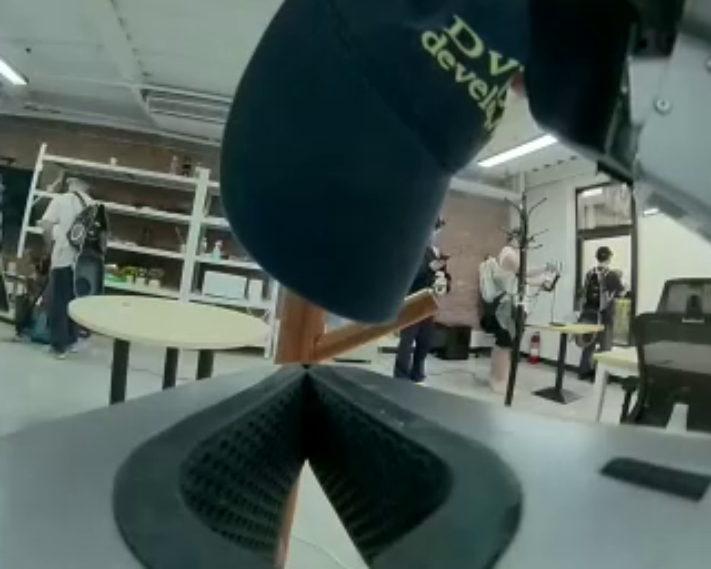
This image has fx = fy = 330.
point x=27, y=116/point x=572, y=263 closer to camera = Point x=27, y=116.
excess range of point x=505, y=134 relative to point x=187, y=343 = 2.41 metres.
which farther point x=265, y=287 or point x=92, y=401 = Point x=265, y=287.
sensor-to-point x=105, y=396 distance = 1.92 metres.
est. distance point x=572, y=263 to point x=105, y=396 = 5.52 metres.
